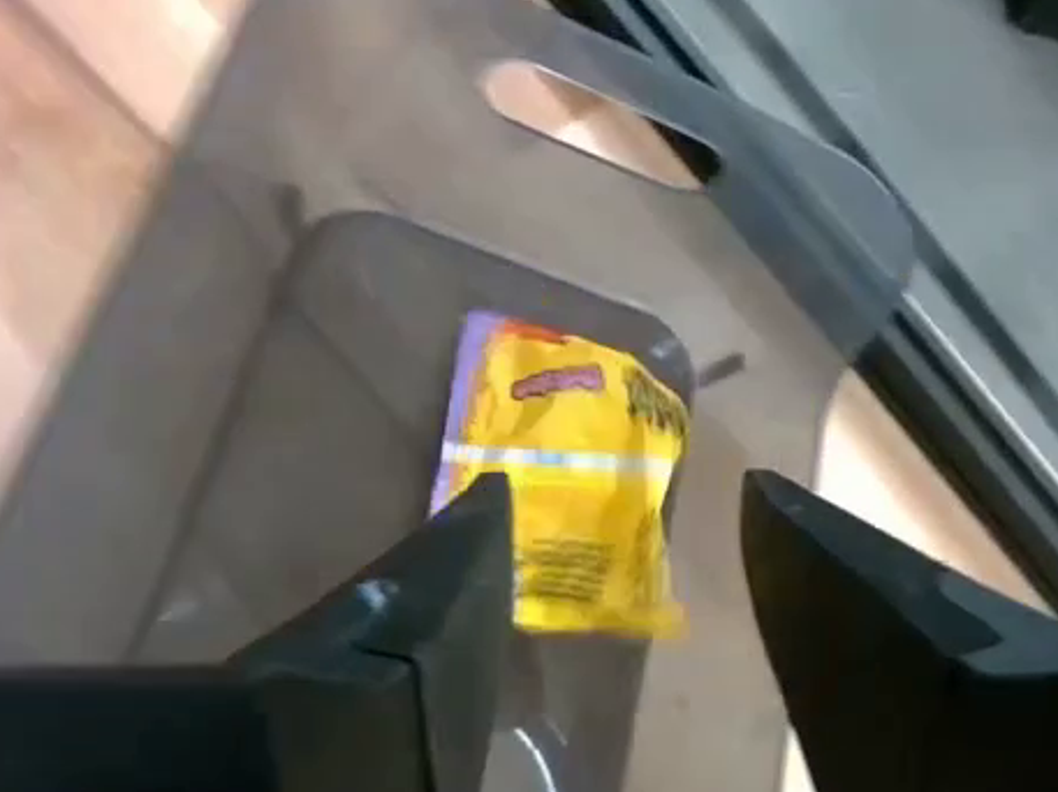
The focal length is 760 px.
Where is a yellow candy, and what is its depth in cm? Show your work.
Pixel: (568, 473)
Edges: (551, 634), (566, 331)
Apparent span = √((566 − 551)² + (634 − 331)²) = 303 px
Real span ≈ 7.7 cm
Distance = focal length × real span ÷ apparent span = 760 × 7.7 ÷ 303 = 19.3 cm
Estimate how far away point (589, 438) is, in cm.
18.9
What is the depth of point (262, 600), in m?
0.174
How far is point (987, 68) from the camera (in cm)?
177.9
